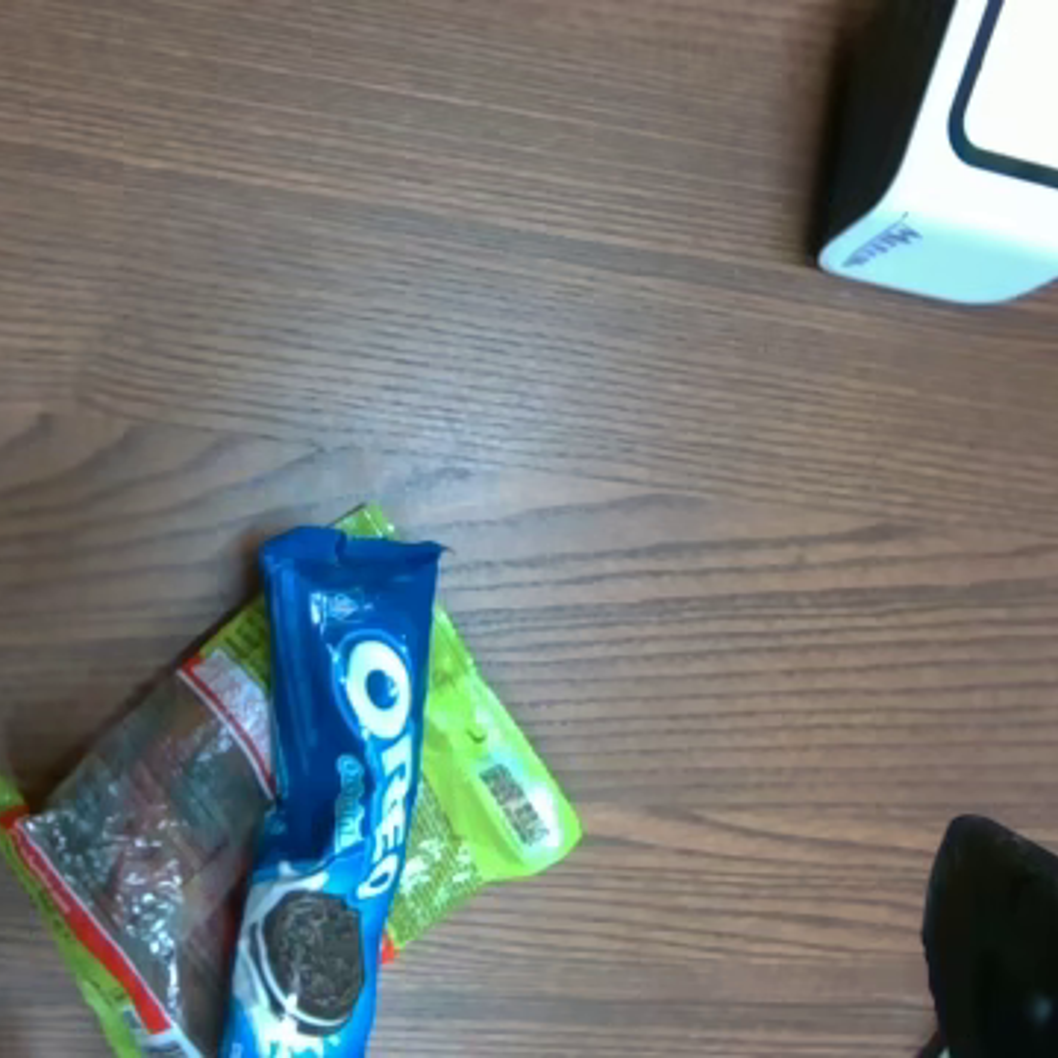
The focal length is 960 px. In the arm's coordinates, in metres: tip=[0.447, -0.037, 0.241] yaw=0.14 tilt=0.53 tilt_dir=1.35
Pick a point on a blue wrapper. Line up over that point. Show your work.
Blue wrapper: at (351, 586)
Where the gripper would land: (275, 665)
Error right in the picture ≈ 0.023 m
Error up in the picture ≈ 0.024 m
Picture right, in the arm's axes = (cos(yaw), sin(yaw)) = (cos(0.14), sin(0.14)) = (0.990, 0.140)
Picture up, in the arm's axes = (-sin(yaw), cos(yaw)) = (-0.140, 0.990)
Move = error right * picture right + error up * picture up = 0.023 * (0.990, 0.140) + 0.024 * (-0.140, 0.990) = (0.019, 0.027) m
New position = tip + move = (0.447, -0.037) + (0.019, 0.027) = (0.466, -0.010) m
Distance to move = sqrt(0.019^2 + 0.027^2) = 0.033 m
Already lined up (within 0.02 m)? 0.033 >= 0.02, so no
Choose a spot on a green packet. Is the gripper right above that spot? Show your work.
Green packet: at (127, 853)
Where the gripper would land: (275, 665)
Error right in the picture ≈ -0.044 m
Error up in the picture ≈ -0.059 m
Picture right, in the arm's axes = (cos(yaw), sin(yaw)) = (cos(0.14), sin(0.14)) = (0.990, 0.140)
Picture up, in the arm's axes = (-sin(yaw), cos(yaw)) = (-0.140, 0.990)
Move = error right * picture right + error up * picture up = -0.044 * (0.990, 0.140) + (-0.059) * (-0.140, 0.990) = (-0.035, -0.065) m
New position = tip + move = (0.447, -0.037) + (-0.035, -0.065) = (0.412, -0.102) m
Distance to move = sqrt((-0.035)^2 + (-0.065)^2) = 0.074 m
Lined up (within 0.02 m)? 0.074 >= 0.02, so no
